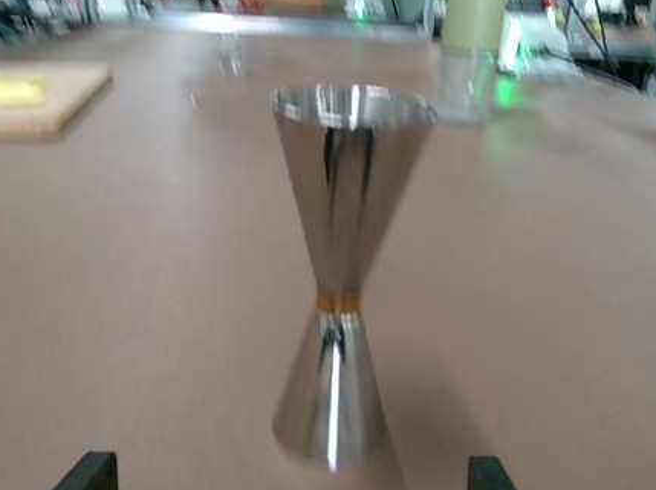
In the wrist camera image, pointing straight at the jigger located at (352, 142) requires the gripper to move up.
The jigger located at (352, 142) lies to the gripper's right.
